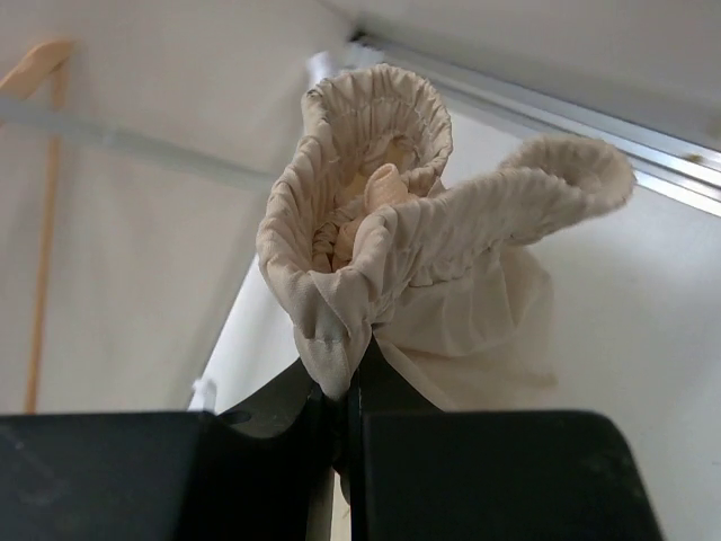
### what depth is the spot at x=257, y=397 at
0.086 metres

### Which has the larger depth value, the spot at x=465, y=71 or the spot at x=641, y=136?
The spot at x=465, y=71

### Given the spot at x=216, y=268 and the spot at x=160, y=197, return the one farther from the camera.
The spot at x=216, y=268

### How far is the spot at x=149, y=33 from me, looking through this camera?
0.440 metres

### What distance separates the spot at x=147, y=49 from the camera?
0.445 metres

